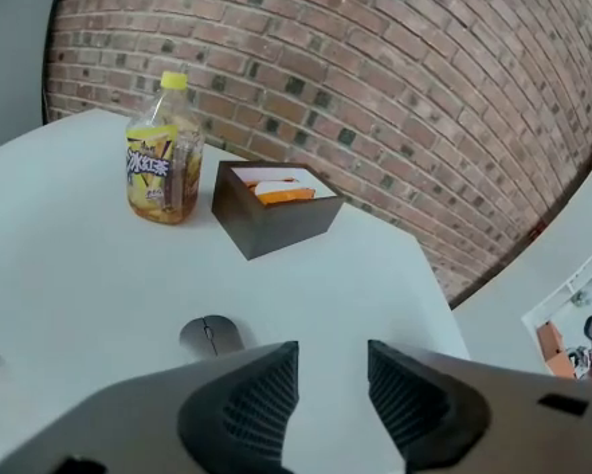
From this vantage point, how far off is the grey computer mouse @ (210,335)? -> 18.7 centimetres
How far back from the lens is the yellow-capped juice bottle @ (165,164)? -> 22.7 centimetres
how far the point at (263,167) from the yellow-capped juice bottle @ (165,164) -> 16.7 centimetres
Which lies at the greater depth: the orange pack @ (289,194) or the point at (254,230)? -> The orange pack @ (289,194)
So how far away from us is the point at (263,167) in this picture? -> 35.6 centimetres
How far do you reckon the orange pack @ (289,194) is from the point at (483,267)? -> 105.0 centimetres
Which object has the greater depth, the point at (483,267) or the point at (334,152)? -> The point at (483,267)
